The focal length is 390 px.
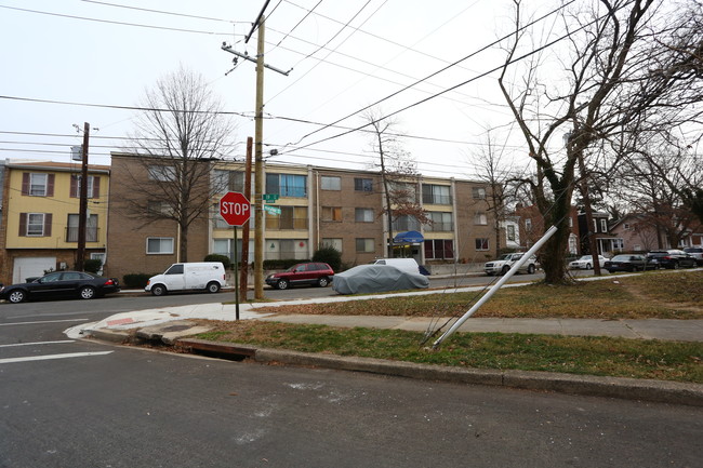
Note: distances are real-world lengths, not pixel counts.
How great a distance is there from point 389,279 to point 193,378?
13548 millimetres

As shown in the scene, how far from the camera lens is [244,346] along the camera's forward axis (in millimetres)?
6824

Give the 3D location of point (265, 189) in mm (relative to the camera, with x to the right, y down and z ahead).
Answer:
(-7322, -3776, 33125)

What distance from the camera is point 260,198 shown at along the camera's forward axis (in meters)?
13.9

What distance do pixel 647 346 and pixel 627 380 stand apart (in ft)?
5.35

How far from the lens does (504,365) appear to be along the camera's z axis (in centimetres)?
502

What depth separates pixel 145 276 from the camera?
2597 centimetres

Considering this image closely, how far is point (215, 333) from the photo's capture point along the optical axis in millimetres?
7945

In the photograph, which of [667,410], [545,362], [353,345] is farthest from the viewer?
[353,345]

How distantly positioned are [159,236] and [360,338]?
26260mm

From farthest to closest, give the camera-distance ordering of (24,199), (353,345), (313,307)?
(24,199) > (313,307) > (353,345)

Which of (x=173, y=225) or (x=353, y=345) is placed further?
(x=173, y=225)

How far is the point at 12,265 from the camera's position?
26.9 meters

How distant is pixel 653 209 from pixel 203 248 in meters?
39.9

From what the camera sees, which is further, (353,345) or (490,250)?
(490,250)

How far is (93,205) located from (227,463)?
31.7m

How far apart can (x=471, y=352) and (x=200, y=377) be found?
3.85 metres

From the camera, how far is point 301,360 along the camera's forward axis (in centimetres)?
604

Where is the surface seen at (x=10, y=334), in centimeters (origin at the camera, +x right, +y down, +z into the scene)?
(-815, 240, 929)

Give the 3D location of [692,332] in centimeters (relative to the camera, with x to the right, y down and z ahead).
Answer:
(563, 162, 641)

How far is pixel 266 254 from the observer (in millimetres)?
32500

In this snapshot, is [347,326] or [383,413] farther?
[347,326]

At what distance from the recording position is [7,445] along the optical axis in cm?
327
